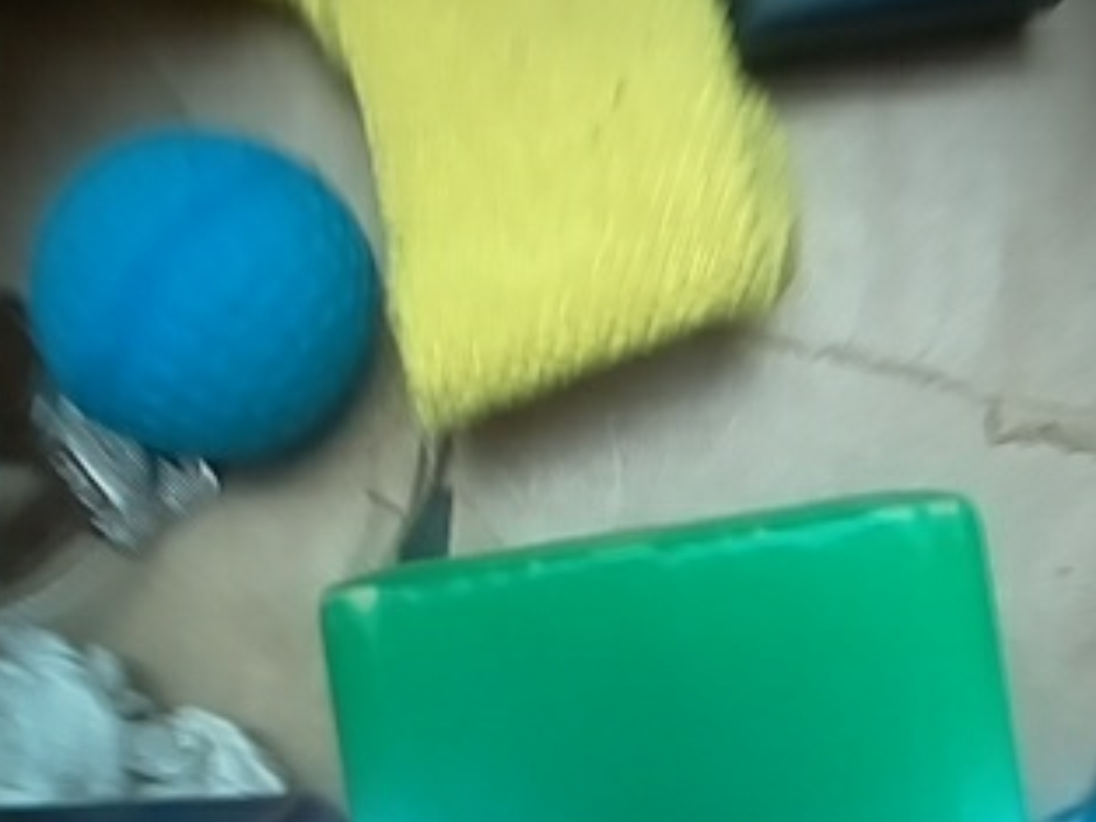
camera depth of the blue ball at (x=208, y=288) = 5.0 inches
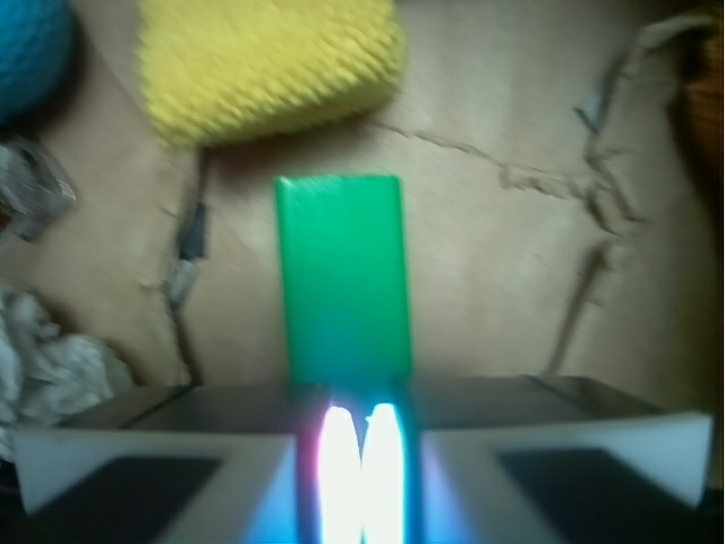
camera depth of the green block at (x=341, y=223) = 3.3 inches
